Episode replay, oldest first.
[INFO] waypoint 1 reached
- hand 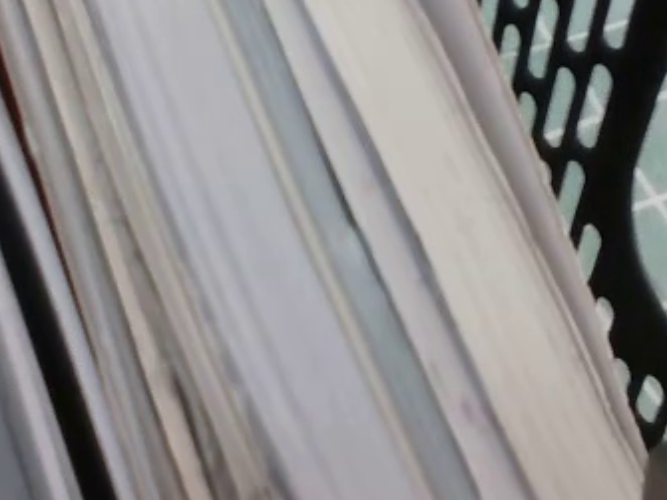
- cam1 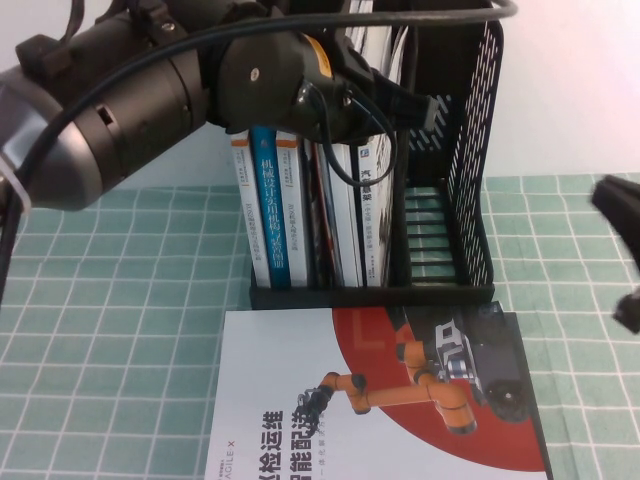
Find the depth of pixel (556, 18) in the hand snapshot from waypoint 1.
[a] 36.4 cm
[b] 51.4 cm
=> [a]
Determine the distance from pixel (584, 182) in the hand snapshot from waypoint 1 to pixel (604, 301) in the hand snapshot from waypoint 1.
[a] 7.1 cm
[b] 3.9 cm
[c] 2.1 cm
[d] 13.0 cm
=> [b]
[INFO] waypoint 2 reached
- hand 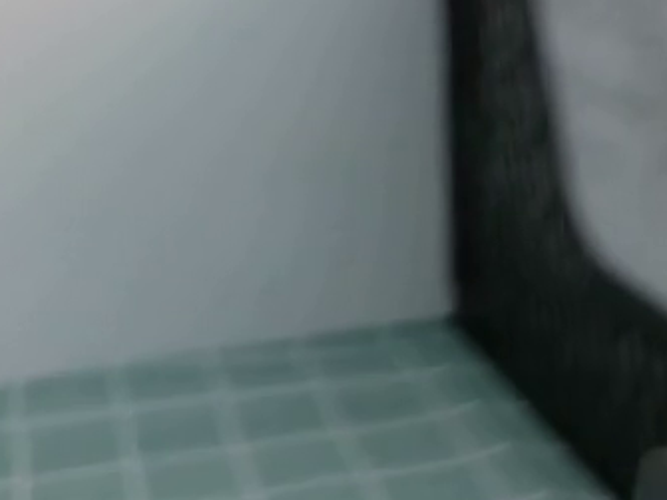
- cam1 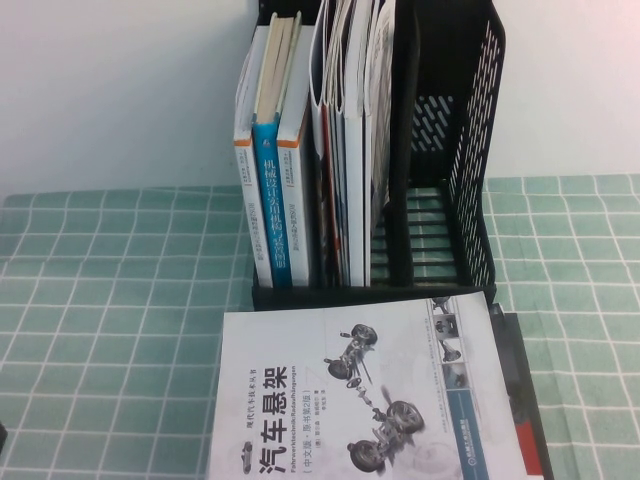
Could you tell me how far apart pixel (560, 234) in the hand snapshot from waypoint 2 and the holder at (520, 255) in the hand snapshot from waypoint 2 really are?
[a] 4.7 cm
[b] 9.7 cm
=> [a]
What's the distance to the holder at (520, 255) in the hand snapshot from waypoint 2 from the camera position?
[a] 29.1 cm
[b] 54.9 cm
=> [b]
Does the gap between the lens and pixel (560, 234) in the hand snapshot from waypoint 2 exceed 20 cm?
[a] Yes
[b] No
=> [a]
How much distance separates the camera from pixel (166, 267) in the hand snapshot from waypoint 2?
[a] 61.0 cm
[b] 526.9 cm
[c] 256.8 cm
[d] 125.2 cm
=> [a]
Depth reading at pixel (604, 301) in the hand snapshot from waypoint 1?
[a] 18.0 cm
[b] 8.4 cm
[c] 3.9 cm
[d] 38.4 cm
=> [d]
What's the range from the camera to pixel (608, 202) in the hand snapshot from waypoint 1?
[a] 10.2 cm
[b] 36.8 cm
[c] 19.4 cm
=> [b]
